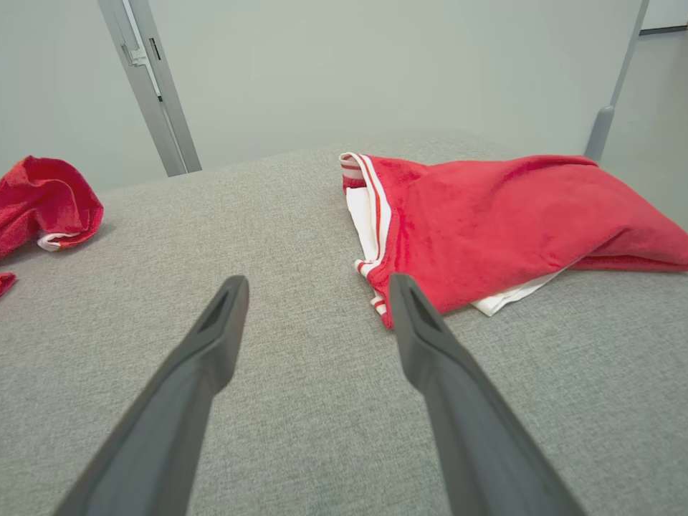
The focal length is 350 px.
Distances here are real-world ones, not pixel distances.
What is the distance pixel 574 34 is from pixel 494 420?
96.8 cm

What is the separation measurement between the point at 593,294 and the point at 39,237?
0.458 meters

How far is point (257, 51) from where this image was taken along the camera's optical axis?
0.597 m

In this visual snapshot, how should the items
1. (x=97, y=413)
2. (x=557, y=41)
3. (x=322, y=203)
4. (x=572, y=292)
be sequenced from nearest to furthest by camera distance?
1. (x=97, y=413)
2. (x=572, y=292)
3. (x=322, y=203)
4. (x=557, y=41)

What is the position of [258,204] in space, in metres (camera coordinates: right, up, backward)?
(-0.084, 0.052, -0.337)

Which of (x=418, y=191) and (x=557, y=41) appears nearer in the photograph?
(x=418, y=191)

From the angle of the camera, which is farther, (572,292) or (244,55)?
(244,55)

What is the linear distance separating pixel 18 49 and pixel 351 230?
2.076 ft

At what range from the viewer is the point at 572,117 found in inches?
35.24

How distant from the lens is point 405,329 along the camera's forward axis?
3.71 inches

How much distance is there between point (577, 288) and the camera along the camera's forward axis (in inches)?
9.79

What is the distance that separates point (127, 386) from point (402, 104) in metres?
0.711

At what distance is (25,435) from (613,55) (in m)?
1.156

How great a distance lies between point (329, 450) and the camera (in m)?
0.173

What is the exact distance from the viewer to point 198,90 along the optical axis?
605 mm

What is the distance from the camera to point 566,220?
259 mm

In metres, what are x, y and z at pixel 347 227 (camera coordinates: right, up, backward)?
(0.002, 0.026, -0.303)

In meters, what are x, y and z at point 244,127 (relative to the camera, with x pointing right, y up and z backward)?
(-0.194, 0.254, -0.667)

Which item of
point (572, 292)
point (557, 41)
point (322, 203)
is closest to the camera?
point (572, 292)

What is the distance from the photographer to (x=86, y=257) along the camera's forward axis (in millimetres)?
284

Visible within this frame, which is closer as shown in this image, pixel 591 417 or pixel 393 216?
pixel 591 417

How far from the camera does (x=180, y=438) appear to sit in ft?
0.201

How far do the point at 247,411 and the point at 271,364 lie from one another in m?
0.030
